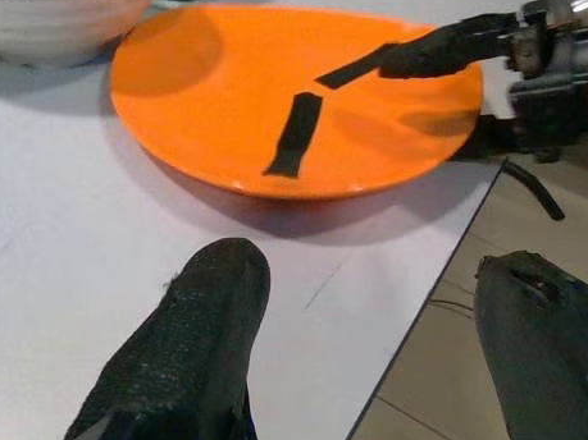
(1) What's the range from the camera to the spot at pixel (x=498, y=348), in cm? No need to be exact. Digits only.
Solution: 9
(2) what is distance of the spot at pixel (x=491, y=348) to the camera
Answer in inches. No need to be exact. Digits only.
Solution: 4
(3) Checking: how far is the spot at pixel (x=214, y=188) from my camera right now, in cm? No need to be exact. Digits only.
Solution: 25
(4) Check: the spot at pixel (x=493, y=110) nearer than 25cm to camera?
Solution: no
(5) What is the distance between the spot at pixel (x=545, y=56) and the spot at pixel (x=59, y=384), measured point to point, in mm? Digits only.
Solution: 236
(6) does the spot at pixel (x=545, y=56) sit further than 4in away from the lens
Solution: yes
